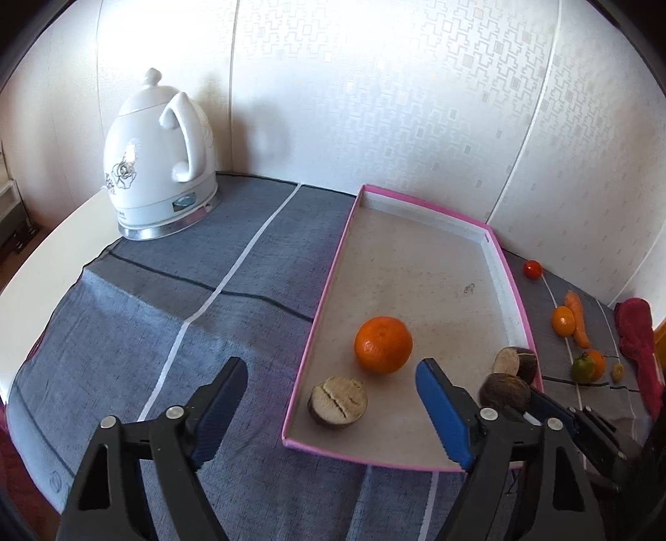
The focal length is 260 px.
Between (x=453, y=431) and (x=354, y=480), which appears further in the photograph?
(x=354, y=480)

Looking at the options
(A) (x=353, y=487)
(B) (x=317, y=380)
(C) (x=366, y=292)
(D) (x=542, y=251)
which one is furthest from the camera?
(D) (x=542, y=251)

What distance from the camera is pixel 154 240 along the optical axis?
0.239 m

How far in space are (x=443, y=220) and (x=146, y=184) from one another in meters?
0.359

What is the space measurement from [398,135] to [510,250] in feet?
0.777

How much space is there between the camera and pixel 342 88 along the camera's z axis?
0.233 meters

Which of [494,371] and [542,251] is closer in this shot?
[494,371]

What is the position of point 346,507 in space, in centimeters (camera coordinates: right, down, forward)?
(0.9, 12.7, 10.9)

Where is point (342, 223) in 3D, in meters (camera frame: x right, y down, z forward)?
(0.013, -0.077, 0.288)

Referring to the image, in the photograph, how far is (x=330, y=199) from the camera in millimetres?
324

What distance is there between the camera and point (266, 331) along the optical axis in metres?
0.178

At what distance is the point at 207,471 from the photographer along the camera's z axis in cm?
11.1

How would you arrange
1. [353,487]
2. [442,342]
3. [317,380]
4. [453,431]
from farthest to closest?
[442,342]
[317,380]
[353,487]
[453,431]

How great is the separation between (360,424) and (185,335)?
0.446ft

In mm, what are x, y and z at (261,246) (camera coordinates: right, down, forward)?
(-70, -44, 246)

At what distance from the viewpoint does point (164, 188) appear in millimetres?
211

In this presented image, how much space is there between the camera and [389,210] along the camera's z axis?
1.041 feet

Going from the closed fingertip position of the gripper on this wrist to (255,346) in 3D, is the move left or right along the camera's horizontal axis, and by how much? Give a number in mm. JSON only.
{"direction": "left", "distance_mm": 51}

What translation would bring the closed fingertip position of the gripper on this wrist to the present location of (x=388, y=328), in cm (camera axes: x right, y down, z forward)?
(3.7, -1.1, 3.0)

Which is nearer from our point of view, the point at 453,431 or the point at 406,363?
the point at 453,431

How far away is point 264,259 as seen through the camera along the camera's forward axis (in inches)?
9.17

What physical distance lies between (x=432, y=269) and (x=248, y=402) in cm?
21.7

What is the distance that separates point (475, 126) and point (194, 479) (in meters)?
0.361

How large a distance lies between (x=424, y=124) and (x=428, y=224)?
134mm

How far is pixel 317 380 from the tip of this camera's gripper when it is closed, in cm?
4.1

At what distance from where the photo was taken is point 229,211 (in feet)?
0.938

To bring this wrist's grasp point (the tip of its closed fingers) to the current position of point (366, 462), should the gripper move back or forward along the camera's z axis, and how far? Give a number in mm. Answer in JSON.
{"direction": "back", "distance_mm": 24}
